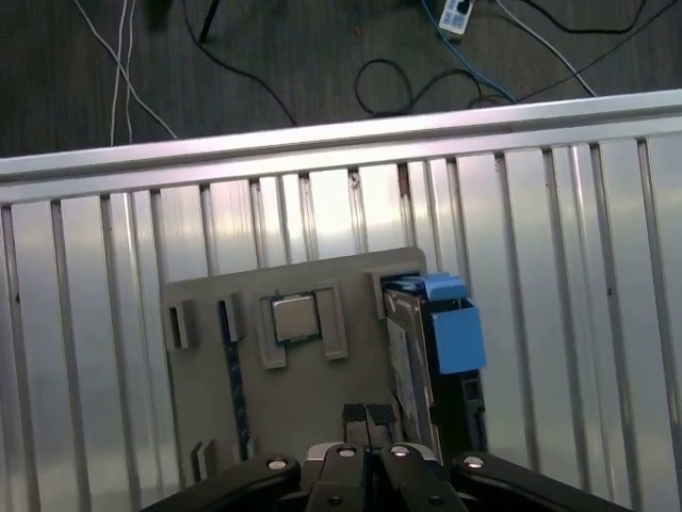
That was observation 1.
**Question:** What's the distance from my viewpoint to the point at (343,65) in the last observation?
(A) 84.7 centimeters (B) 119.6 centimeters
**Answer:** B

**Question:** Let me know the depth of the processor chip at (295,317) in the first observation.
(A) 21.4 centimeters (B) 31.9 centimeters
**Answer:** B

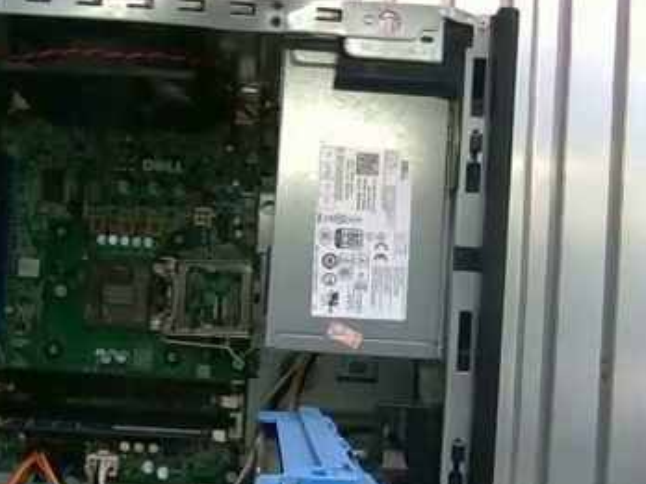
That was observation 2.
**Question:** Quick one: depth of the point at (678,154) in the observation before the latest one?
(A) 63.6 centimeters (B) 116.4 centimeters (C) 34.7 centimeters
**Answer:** C

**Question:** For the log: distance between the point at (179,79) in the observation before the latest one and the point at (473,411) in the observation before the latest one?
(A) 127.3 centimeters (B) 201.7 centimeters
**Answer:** A

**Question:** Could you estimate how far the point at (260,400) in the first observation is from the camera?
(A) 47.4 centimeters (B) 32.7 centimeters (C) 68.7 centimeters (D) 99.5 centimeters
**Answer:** B

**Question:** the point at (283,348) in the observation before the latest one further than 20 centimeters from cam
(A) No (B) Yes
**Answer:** B

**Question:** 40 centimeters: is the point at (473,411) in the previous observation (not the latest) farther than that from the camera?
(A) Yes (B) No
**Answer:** B

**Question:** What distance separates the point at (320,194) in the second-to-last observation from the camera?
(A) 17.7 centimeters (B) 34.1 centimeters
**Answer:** B

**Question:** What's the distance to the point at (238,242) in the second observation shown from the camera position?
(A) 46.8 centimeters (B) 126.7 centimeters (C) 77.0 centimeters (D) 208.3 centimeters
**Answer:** A

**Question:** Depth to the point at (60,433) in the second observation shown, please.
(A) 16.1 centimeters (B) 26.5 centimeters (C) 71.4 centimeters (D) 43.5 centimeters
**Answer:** D

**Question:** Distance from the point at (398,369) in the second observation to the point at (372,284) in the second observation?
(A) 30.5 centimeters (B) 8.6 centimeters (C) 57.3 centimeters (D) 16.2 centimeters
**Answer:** D

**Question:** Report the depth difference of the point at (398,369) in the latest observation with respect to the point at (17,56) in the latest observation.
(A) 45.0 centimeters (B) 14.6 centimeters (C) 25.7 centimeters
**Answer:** B

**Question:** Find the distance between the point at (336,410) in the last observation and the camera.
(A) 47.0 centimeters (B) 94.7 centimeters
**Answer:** A

